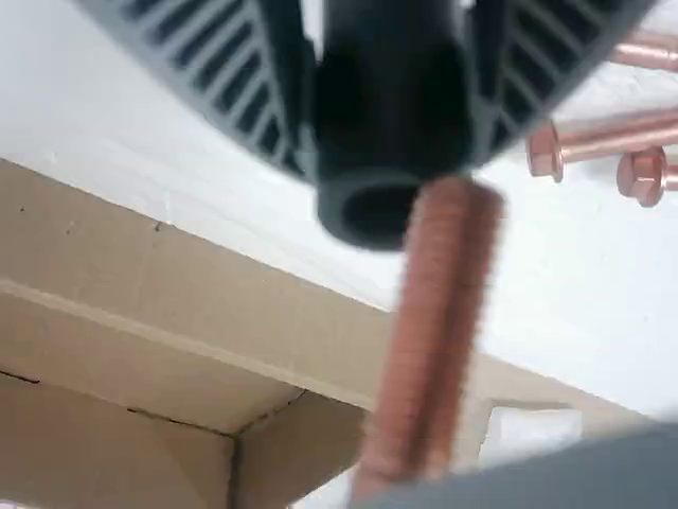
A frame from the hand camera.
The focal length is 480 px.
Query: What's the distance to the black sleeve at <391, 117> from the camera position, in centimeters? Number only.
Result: 10.3
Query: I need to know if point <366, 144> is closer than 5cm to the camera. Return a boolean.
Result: False
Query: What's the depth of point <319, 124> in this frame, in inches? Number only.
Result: 4.3
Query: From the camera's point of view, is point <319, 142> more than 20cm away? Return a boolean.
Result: False
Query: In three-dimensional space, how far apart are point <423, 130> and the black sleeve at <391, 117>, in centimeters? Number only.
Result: 0.8
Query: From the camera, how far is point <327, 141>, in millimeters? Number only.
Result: 108
